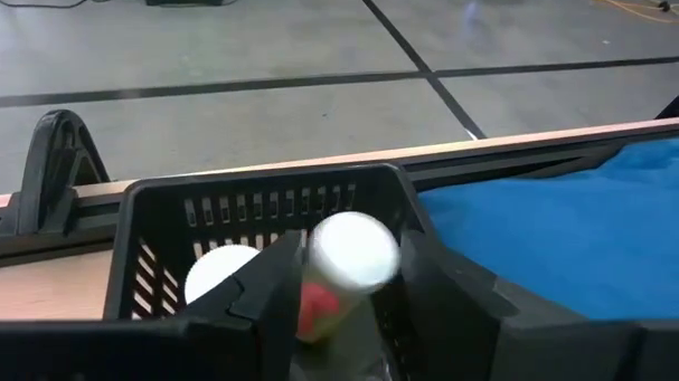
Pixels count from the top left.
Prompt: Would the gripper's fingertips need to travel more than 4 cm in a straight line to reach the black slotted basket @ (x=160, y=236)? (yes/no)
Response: Yes

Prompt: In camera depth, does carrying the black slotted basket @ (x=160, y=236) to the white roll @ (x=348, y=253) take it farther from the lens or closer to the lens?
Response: Closer

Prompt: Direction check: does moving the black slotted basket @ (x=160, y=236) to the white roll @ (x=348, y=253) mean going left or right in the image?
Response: Right

